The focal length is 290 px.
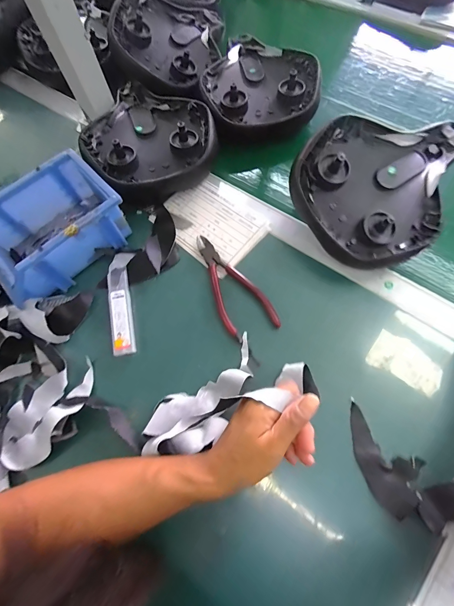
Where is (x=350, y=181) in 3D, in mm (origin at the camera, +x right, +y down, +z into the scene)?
(154, -151, 366)

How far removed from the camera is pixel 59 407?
0.339 metres

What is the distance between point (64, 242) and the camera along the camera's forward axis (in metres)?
0.344

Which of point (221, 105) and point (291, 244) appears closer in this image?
point (291, 244)

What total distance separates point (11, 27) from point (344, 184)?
0.702m

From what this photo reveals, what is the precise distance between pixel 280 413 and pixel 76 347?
26.3 centimetres

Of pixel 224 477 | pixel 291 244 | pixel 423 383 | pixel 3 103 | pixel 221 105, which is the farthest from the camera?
pixel 3 103

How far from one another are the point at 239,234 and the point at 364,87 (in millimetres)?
385

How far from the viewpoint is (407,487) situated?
290mm

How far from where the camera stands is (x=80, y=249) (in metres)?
0.372

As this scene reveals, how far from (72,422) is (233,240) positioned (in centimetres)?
29.7

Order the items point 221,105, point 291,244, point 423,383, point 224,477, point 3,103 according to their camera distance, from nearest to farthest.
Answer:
point 224,477 → point 423,383 → point 291,244 → point 221,105 → point 3,103

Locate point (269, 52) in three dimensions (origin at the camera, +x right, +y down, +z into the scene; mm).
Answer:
(69, -408, 482)

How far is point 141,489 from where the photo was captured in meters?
0.263

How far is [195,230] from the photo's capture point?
1.376 ft

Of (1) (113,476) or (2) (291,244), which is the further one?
(2) (291,244)

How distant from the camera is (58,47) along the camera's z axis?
392 mm

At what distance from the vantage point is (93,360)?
359 mm

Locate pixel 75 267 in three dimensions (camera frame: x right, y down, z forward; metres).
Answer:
(-0.200, -0.047, 0.390)

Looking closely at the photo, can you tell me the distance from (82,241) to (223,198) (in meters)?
0.203

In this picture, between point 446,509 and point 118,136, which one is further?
point 118,136

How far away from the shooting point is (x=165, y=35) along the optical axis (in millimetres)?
509

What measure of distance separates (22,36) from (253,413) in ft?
2.513
